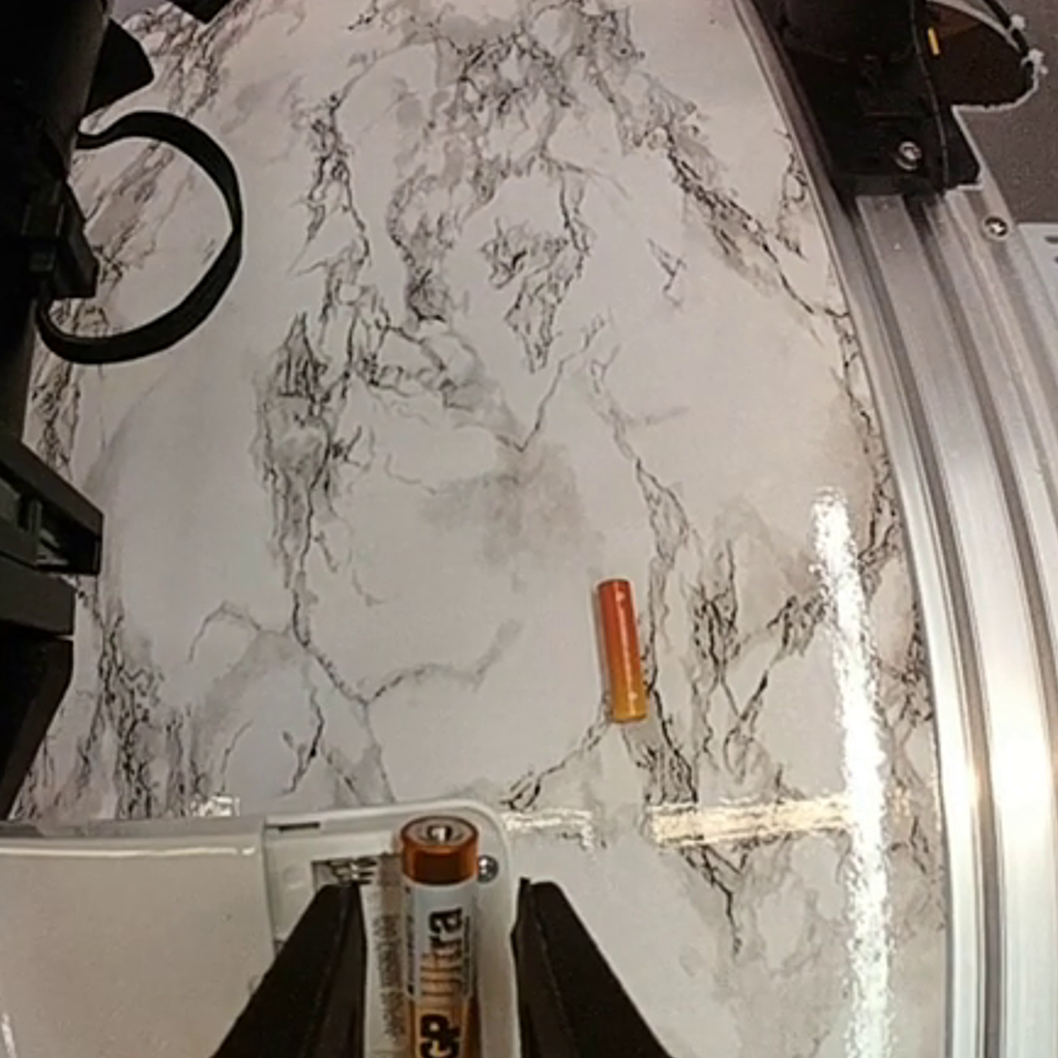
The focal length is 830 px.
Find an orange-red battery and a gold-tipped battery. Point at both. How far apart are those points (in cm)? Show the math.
Orange-red battery: at (619, 619), depth ≈ 24.3 cm
Gold-tipped battery: at (441, 846), depth ≈ 9.9 cm
Difference across the image ≈ 5.6 cm
Depth difference = 24.3 - 9.9 = 14.4 cm
Distance = √(difference across the image² + depth difference²) = √(5.6² + 14.4²) = 15.5 cm
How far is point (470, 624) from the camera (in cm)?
26.0
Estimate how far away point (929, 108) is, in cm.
28.1
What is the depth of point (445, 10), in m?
0.40
